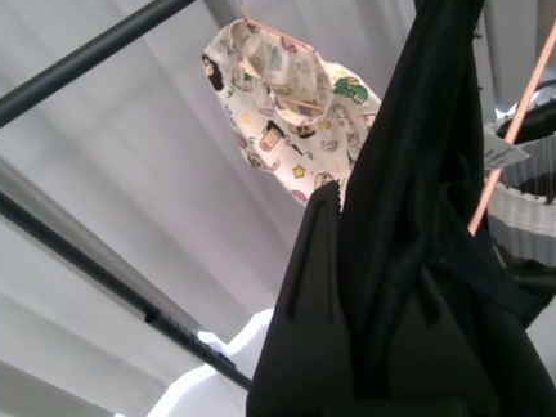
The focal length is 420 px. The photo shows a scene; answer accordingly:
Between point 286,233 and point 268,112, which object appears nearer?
point 268,112

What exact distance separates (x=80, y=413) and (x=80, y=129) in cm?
86.9

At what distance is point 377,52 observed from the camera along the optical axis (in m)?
1.203

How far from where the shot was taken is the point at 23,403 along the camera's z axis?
117.4 cm

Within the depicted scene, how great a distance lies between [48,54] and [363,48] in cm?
77.7

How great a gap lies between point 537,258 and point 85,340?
48.51 inches

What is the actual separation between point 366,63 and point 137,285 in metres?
0.911

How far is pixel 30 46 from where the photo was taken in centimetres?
84.5

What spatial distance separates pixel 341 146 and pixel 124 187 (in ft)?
1.969

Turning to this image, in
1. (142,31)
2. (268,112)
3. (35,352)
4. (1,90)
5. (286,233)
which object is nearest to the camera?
(142,31)

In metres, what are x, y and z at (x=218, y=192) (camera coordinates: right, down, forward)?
(-0.166, -0.045, 1.201)

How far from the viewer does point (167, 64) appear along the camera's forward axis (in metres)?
0.969

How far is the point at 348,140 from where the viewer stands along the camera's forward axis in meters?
0.698

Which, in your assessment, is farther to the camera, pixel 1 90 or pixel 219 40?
pixel 1 90

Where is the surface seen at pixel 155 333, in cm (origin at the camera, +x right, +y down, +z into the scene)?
(-36.8, 37.9, 129.8)

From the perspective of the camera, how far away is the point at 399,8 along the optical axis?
3.819 ft

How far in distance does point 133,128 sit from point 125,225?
0.262 metres

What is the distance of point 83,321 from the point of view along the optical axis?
116.1 centimetres

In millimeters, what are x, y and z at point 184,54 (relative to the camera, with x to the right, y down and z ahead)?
(-211, -351, 974)

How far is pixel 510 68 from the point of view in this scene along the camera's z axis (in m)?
1.517

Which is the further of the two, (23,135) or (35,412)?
(35,412)

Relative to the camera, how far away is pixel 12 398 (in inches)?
45.26

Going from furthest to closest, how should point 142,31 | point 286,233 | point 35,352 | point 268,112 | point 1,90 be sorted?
point 286,233 → point 35,352 → point 1,90 → point 268,112 → point 142,31
